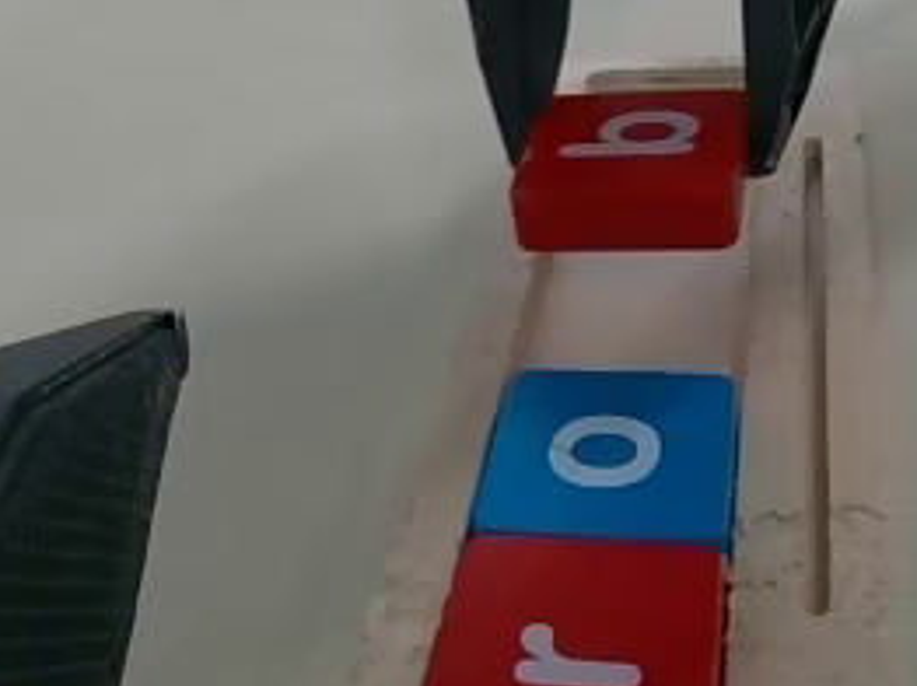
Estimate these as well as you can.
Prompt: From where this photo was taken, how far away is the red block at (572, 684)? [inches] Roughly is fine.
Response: It's roughly 5 in from the lens.

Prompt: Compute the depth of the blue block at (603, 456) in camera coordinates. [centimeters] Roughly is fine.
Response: The depth is 16 cm.

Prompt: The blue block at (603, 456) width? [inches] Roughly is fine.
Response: The blue block at (603, 456): about 1 in.

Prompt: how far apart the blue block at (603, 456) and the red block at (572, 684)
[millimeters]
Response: Estimated: 33 mm.

